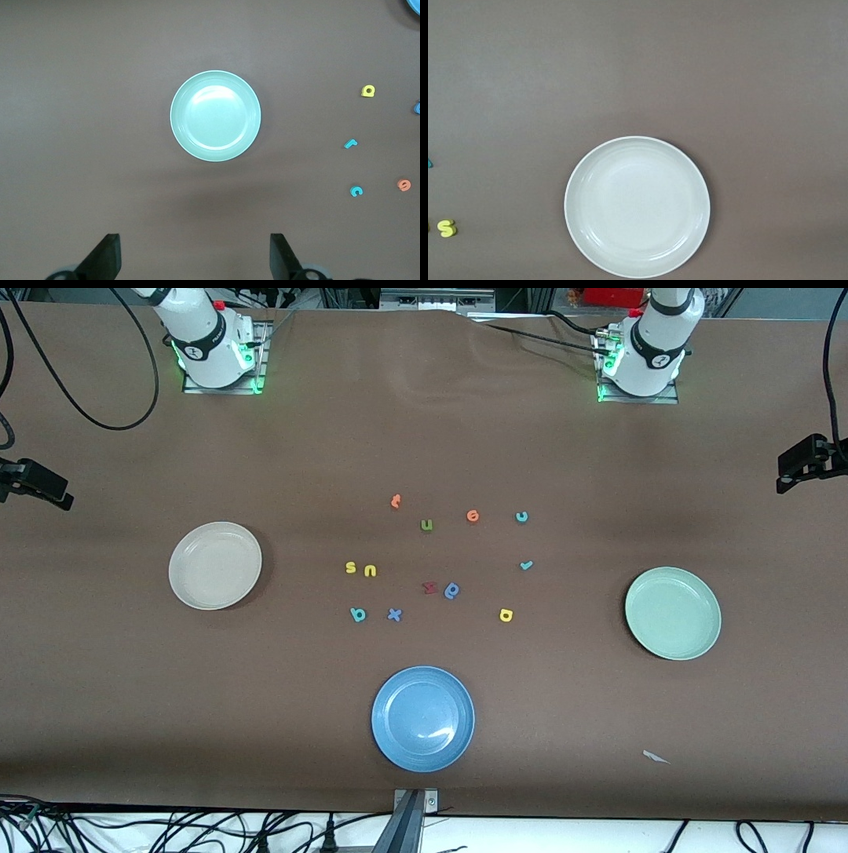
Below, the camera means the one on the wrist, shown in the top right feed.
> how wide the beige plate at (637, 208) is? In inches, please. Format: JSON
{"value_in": 7.9}
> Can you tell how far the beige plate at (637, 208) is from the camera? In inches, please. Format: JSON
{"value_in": 22.1}
